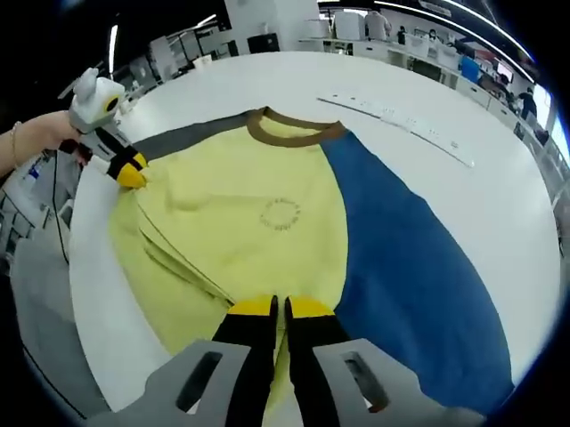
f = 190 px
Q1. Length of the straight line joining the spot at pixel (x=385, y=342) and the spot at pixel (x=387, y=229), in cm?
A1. 9.1 centimetres.

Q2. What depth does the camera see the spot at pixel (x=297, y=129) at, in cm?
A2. 23.3 centimetres.

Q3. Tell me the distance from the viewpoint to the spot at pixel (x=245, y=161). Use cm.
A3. 21.0 centimetres.

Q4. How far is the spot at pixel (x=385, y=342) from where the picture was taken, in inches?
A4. 3.6 inches.

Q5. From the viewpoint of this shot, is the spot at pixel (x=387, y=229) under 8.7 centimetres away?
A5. No.

